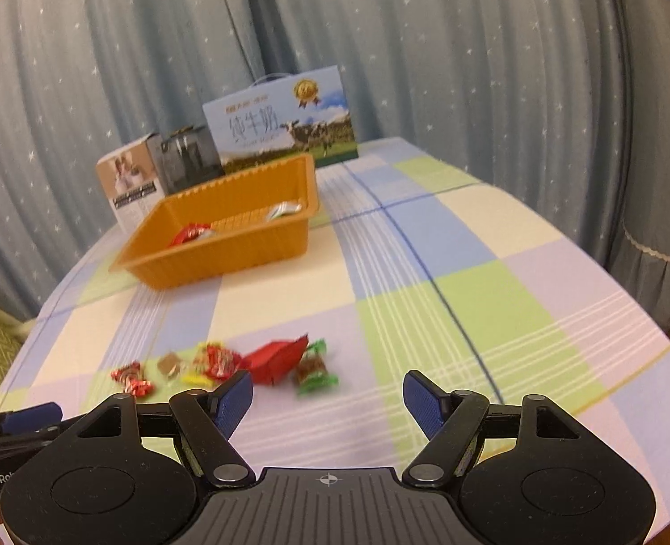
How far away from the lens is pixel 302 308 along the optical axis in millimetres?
312

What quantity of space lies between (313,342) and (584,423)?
20.3cm

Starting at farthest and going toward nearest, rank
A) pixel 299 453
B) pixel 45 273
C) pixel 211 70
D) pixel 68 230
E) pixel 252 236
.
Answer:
pixel 45 273
pixel 68 230
pixel 211 70
pixel 252 236
pixel 299 453

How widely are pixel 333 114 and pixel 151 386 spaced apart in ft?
1.89

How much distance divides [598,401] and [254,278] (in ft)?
1.16

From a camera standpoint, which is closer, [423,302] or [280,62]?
[423,302]

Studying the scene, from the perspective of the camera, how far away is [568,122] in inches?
31.94

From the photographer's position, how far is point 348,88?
2.527 ft

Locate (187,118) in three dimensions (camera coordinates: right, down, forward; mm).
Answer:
(-409, -440, 803)

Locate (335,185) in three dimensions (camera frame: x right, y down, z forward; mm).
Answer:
(1, -151, 565)

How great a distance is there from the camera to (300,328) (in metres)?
0.29

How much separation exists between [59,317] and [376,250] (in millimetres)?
524

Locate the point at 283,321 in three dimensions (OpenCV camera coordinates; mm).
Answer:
(-47, 45, 301)

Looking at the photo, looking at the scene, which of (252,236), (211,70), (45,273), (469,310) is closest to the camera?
(469,310)

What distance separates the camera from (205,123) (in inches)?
32.23

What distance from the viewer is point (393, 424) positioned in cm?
19.3

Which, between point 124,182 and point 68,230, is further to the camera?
point 68,230

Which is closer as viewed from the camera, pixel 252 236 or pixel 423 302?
pixel 423 302

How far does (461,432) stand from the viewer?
0.225ft

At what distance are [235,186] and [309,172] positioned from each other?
0.15 metres

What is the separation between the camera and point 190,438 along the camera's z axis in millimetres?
64

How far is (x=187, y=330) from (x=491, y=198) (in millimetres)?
410

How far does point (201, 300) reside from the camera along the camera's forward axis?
361 millimetres
